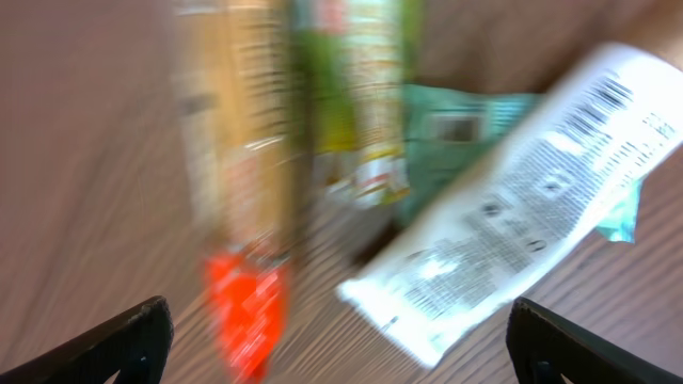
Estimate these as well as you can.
Question: how far r the fingers from the green packet at [459, 122]
(in m) A rough figure will do. Tell me briefly.
Answer: About 0.15 m.

